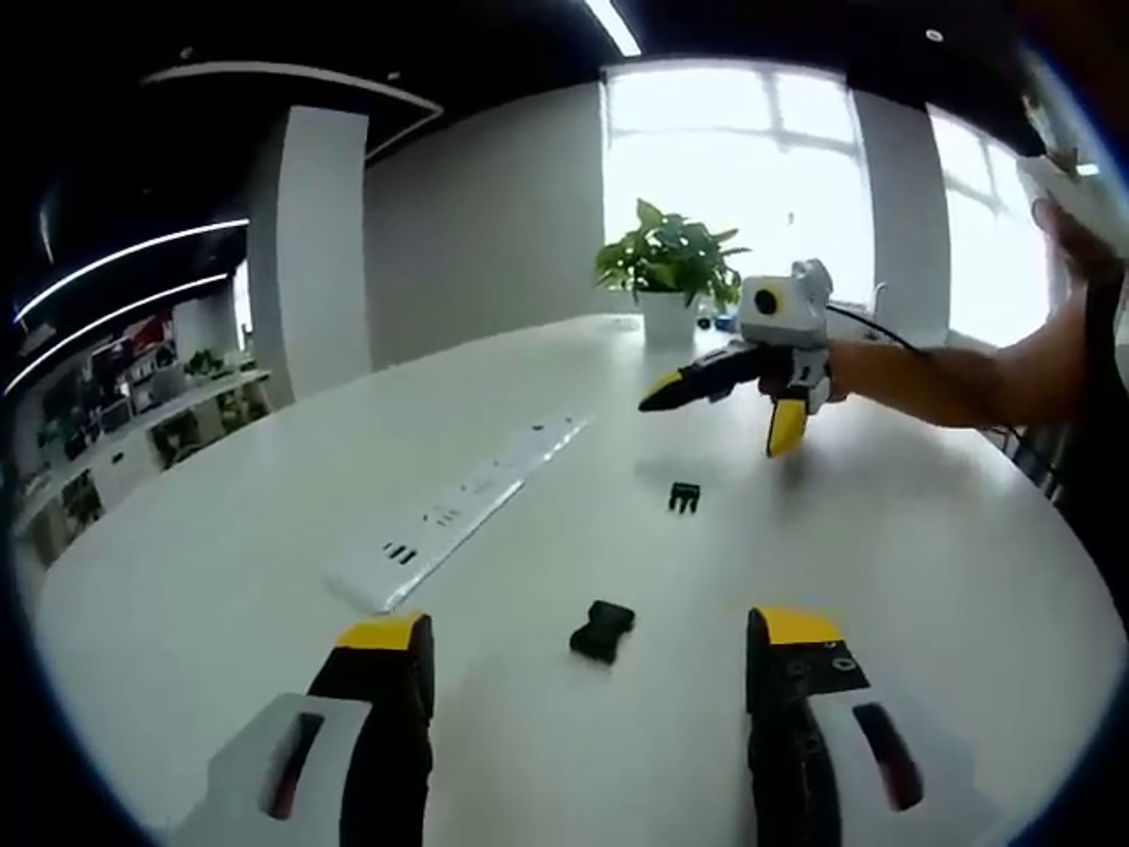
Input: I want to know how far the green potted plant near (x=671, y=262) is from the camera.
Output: Around 74.2 cm.
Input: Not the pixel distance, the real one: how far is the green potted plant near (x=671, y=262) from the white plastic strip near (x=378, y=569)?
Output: Around 79.9 cm.
